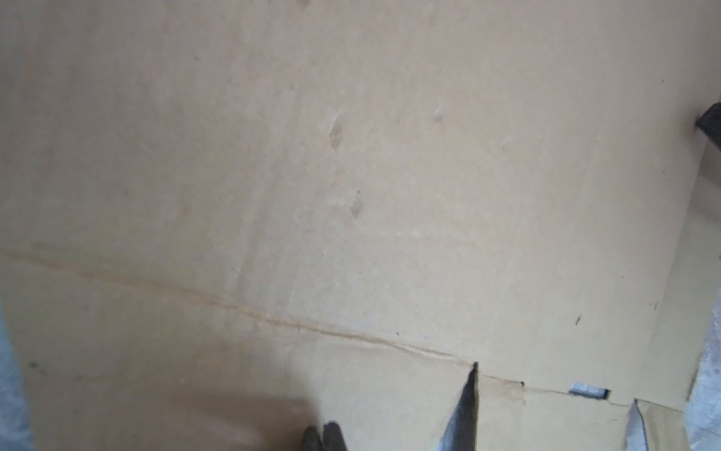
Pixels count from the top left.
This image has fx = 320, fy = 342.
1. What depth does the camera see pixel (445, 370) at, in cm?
approx. 13.2 cm
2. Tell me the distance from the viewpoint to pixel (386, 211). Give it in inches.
approx. 4.3 in
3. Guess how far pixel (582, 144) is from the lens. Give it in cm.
approx. 17.4 cm
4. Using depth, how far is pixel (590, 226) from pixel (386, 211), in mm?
approx. 138 mm
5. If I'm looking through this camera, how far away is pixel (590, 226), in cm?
approx. 18.8 cm
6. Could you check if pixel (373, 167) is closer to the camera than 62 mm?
no
